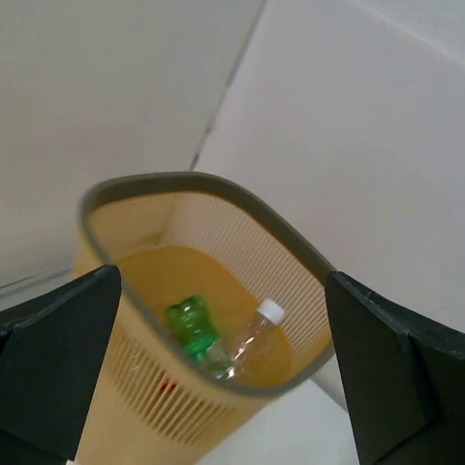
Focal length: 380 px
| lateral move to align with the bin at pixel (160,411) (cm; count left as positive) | 5.3 |
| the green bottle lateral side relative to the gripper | left |
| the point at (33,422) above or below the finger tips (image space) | below |
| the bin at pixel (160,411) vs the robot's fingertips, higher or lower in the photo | lower |
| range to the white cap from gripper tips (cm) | 32.3 |
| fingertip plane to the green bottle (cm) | 14.7 |
